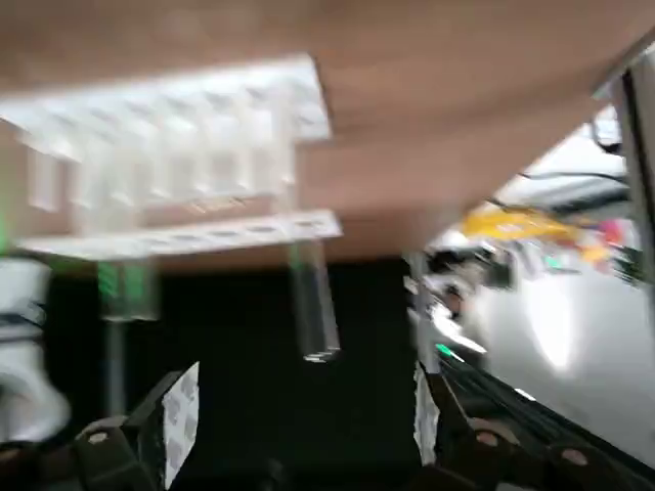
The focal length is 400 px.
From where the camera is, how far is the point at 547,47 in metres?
0.254

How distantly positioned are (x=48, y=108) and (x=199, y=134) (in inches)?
3.82

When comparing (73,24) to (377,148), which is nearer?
(73,24)

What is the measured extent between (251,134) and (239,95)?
0.091 feet

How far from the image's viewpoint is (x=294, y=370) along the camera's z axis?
3.795 feet

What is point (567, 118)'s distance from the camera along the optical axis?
1.175 feet

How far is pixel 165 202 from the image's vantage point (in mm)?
288

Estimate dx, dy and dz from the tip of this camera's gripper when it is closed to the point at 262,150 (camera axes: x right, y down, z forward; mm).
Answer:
(-40, -123, 132)

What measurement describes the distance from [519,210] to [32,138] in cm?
70.8

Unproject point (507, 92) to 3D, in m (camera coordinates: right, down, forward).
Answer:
(0.138, -0.123, 0.306)

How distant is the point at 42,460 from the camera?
3.82 inches

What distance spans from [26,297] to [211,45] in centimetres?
84.4

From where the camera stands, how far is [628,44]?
0.260m

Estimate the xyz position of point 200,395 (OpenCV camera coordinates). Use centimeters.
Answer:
(-37.3, 41.7, 114.0)

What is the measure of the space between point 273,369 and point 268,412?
12.2 cm

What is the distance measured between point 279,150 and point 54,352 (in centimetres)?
98.7

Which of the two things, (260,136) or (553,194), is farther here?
(553,194)

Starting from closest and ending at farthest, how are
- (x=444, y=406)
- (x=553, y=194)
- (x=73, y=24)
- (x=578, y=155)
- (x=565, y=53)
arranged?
1. (x=444, y=406)
2. (x=73, y=24)
3. (x=565, y=53)
4. (x=578, y=155)
5. (x=553, y=194)

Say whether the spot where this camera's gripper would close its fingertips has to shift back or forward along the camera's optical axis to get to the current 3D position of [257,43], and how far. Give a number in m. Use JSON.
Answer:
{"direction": "forward", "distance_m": 0.069}

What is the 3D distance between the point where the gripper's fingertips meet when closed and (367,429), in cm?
109.0

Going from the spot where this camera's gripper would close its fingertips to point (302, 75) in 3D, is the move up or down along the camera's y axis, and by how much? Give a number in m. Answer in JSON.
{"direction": "up", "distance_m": 0.162}

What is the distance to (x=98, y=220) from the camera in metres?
0.287

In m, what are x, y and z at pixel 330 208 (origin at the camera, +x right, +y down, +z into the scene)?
(0.001, -0.062, 0.577)

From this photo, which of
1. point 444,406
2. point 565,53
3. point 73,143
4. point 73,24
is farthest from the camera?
point 73,143

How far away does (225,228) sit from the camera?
28.3cm

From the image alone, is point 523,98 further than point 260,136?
Yes

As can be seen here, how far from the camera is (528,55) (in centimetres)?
26.1
